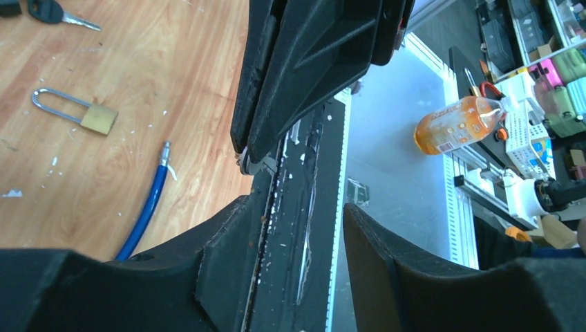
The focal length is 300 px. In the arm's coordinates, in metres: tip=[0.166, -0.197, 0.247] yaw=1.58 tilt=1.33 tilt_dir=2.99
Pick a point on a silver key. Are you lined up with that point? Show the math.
Silver key: pixel (70, 19)
Where the gripper would land, going straight down: (179, 253)
Offset right in the image ≈ -0.167 m
Offset up in the image ≈ 0.240 m
Image right, in the arm's axes = (cos(yaw), sin(yaw)) = (cos(1.58), sin(1.58)) = (-0.009, 1.000)
Image up, in the arm's axes = (-sin(yaw), cos(yaw)) = (-1.000, -0.009)
Move = offset right × image right + offset up × image up = -0.167 × (-0.009, 1.000) + 0.240 × (-1.000, -0.009) = (-0.238, -0.169) m
New position = tip + move = (0.166, -0.197) + (-0.238, -0.169) = (-0.072, -0.366) m
Length of the move = √((-0.238)² + (-0.169)²) = 0.292 m
Lined up (within 0.02 m)? 0.292 ≥ 0.02, so no
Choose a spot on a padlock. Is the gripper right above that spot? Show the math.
Padlock: pixel (100, 117)
Where the gripper would land, going straight down: (179, 253)
Offset right in the image ≈ -0.110 m
Offset up in the image ≈ 0.129 m
Image right, in the arm's axes = (cos(yaw), sin(yaw)) = (cos(1.58), sin(1.58)) = (-0.009, 1.000)
Image up, in the arm's axes = (-sin(yaw), cos(yaw)) = (-1.000, -0.009)
Move = offset right × image right + offset up × image up = -0.110 × (-0.009, 1.000) + 0.129 × (-1.000, -0.009) = (-0.128, -0.111) m
New position = tip + move = (0.166, -0.197) + (-0.128, -0.111) = (0.038, -0.308) m
Length of the move = √((-0.128)² + (-0.111)²) = 0.169 m
Lined up (within 0.02 m)? 0.169 ≥ 0.02, so no
